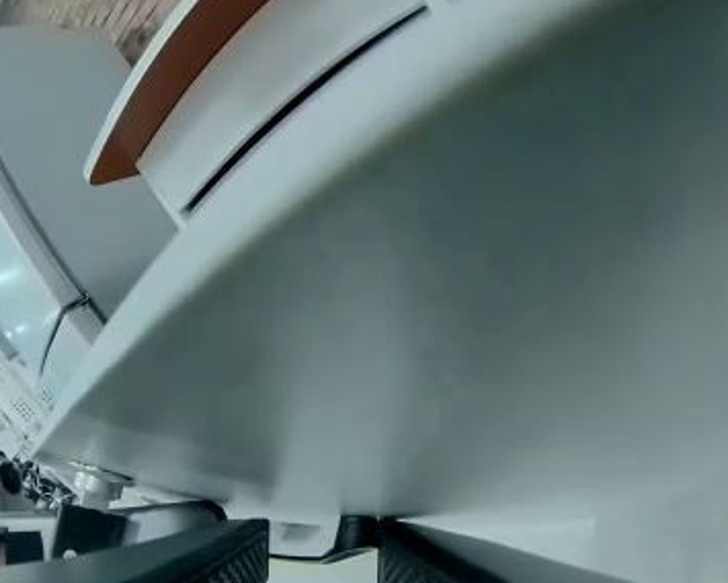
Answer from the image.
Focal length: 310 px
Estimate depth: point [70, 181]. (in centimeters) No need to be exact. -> Around 46 centimeters.
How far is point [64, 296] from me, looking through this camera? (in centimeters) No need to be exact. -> Maybe 38 centimeters.
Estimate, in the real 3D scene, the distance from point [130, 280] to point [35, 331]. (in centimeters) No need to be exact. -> About 24 centimeters apart.
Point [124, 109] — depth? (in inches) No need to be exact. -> I'd estimate 8 inches.
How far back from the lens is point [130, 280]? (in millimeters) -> I'd say 501 millimeters.
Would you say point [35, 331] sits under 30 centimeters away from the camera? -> no
